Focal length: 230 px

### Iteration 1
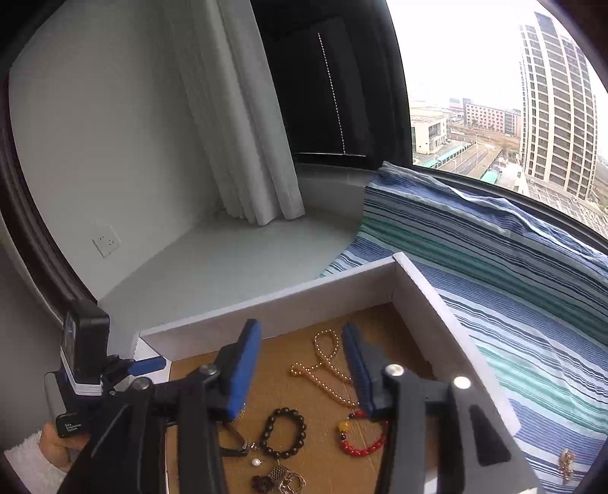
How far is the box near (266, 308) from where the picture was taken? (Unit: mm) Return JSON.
{"result_mm": 348}
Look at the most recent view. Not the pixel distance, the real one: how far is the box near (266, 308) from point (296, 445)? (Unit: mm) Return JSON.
{"result_mm": 209}

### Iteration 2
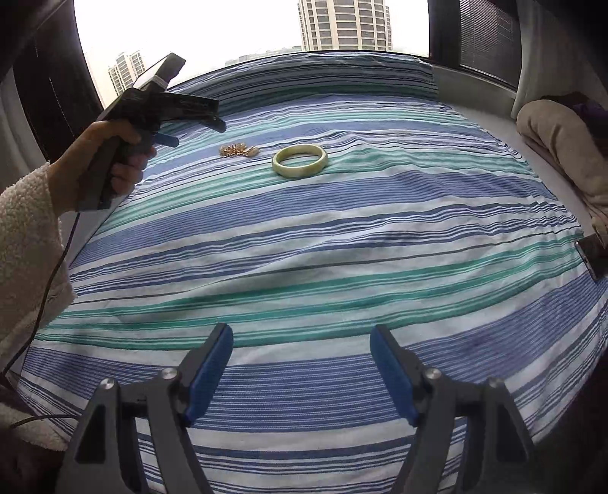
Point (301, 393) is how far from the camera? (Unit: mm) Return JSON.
{"result_mm": 144}
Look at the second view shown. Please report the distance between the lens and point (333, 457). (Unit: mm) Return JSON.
{"result_mm": 113}
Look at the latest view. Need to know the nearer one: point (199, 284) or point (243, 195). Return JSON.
{"result": "point (199, 284)"}
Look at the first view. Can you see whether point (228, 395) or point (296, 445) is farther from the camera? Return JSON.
{"result": "point (296, 445)"}
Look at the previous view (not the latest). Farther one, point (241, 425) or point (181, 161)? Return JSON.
{"result": "point (181, 161)"}
